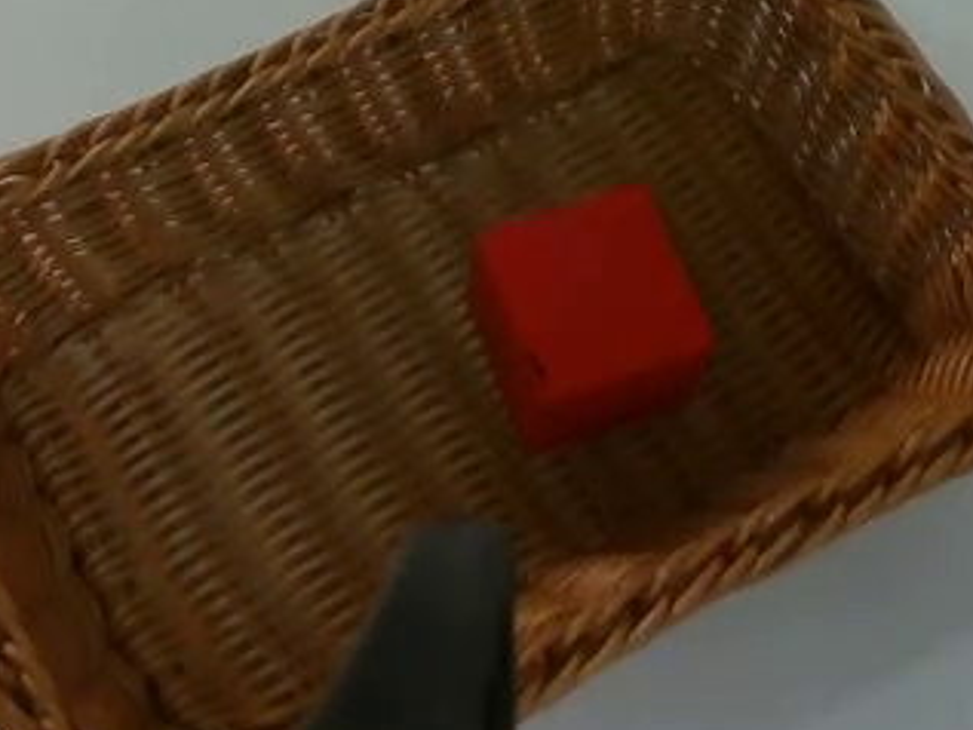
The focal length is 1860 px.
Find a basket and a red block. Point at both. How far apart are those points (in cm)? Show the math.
Basket: pixel (167, 375), depth ≈ 51.7 cm
Red block: pixel (587, 308), depth ≈ 47.8 cm
Difference in the image plane ≈ 11.7 cm
Depth difference = 51.7 - 47.8 = 3.9 cm
Distance = √(difference in the image plane² + depth difference²) = √(11.7² + 3.9²) = 12.3 cm
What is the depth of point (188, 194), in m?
0.517
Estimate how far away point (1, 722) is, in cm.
42.6
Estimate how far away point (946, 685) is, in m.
0.508
